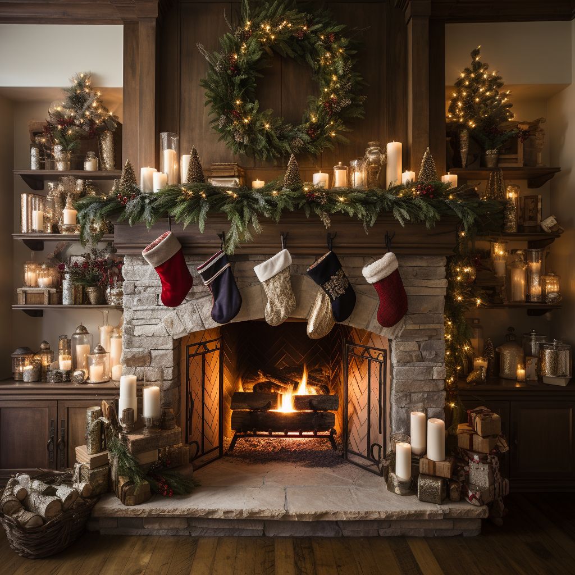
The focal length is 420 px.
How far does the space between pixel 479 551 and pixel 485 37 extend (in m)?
3.38

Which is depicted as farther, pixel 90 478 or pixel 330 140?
pixel 330 140

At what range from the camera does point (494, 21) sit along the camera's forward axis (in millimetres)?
3068

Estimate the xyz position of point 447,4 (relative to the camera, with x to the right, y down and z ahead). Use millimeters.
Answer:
(1106, -1962, 2910)

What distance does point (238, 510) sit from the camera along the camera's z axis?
2.31 meters

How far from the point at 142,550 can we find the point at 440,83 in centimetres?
346

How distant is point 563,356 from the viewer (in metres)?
3.00

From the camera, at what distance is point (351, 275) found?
2.63m

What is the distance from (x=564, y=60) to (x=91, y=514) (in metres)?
4.34

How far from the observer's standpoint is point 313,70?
2.87 meters

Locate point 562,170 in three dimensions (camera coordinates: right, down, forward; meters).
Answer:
(2.11, -0.90, 3.23)

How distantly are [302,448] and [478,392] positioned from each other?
1.33 meters

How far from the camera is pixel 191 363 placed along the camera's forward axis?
9.45 feet

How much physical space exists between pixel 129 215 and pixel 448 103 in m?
2.52

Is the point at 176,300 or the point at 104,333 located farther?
the point at 104,333

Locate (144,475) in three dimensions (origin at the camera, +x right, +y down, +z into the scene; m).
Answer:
(-0.82, 1.07, 2.40)

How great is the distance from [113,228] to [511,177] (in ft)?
9.95

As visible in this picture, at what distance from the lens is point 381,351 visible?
2789 mm

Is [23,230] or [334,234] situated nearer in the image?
[334,234]

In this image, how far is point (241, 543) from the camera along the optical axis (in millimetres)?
2311

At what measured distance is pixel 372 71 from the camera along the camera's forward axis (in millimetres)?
2920
